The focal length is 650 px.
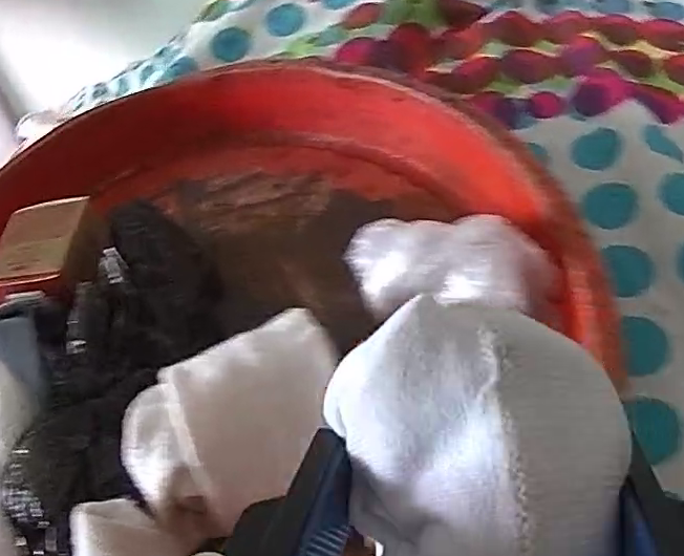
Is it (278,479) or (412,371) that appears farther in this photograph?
(278,479)

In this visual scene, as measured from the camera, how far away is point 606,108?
0.272 m

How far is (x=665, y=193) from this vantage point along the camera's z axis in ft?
0.761

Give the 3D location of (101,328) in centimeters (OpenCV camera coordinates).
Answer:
(-8.7, 1.8, 21.9)

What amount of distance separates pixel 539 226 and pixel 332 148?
0.128 m

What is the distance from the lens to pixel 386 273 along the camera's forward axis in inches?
8.23

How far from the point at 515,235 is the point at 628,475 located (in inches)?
4.36

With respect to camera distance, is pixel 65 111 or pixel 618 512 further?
pixel 65 111

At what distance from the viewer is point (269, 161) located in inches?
12.27

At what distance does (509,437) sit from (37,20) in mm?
779

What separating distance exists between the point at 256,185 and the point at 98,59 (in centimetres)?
50.0

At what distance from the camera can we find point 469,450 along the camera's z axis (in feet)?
0.306

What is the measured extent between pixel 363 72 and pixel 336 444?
209 millimetres

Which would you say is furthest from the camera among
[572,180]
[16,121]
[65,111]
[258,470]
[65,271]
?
[16,121]

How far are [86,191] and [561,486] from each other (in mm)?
306

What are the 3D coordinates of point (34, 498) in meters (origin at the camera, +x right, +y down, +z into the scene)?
(-0.101, 0.069, 0.181)

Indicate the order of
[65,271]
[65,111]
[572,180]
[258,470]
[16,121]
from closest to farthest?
[258,470]
[65,271]
[572,180]
[65,111]
[16,121]

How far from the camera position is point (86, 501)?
0.181 metres

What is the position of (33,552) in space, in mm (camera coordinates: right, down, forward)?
(-105, 87, 180)

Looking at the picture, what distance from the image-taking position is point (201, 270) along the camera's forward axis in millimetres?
261

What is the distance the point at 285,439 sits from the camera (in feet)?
0.577

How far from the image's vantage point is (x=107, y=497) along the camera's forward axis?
7.18 inches
